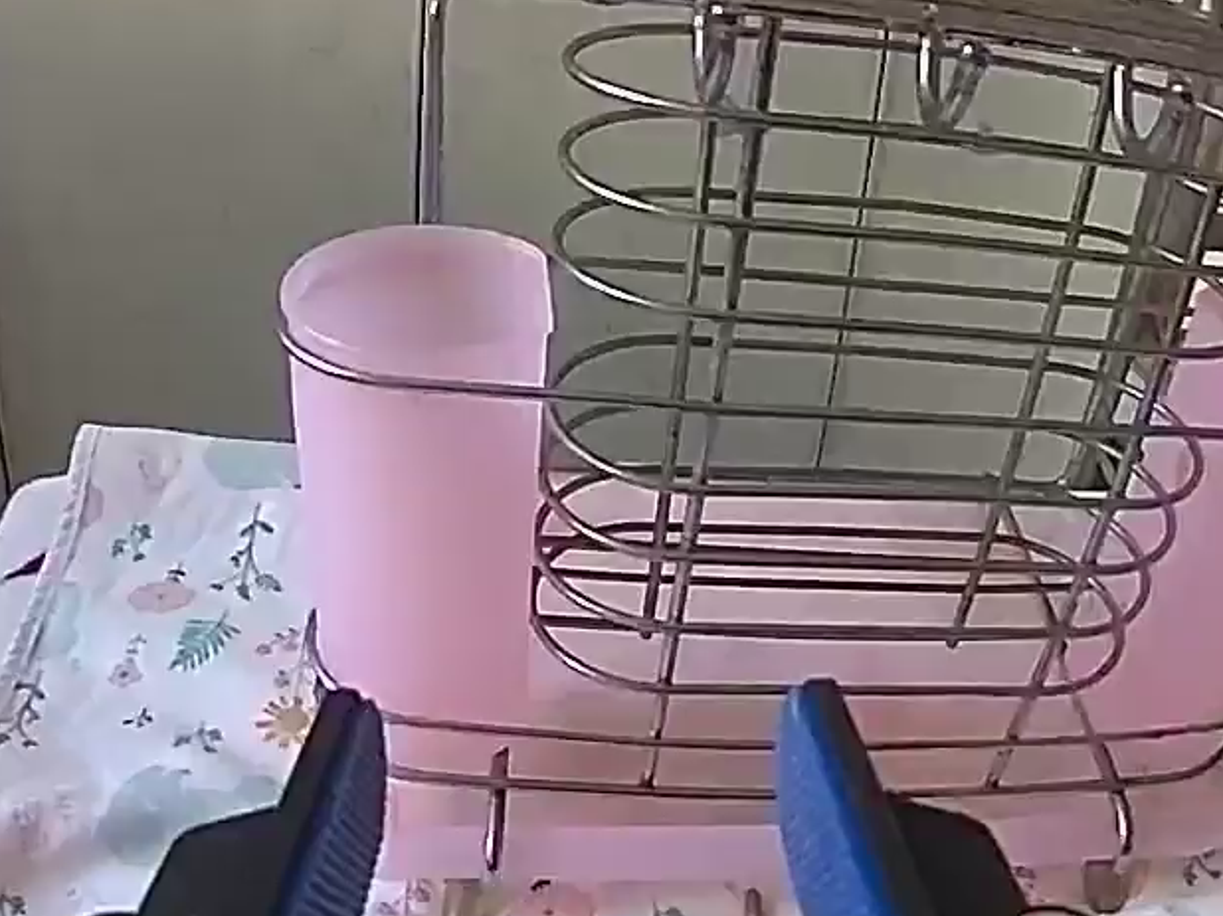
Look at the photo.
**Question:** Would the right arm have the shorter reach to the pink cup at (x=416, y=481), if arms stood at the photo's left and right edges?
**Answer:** no

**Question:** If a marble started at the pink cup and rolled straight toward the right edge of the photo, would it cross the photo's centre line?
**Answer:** yes

